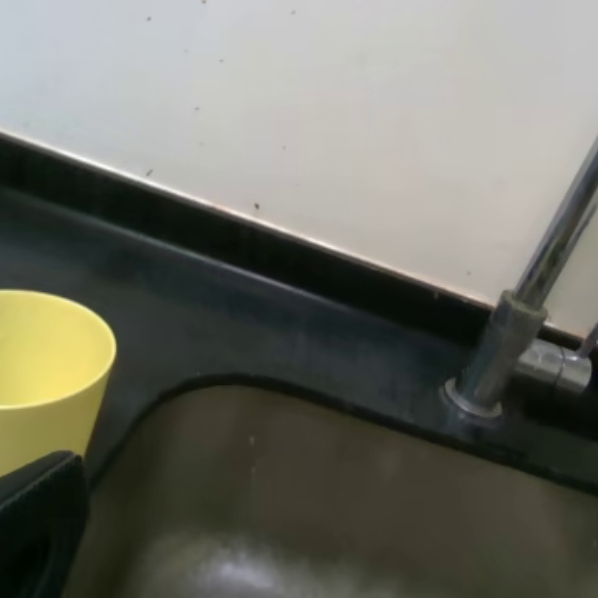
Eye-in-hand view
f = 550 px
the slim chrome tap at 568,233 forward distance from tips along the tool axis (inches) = 11.1
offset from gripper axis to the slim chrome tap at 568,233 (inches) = right 5.7; down 2.2
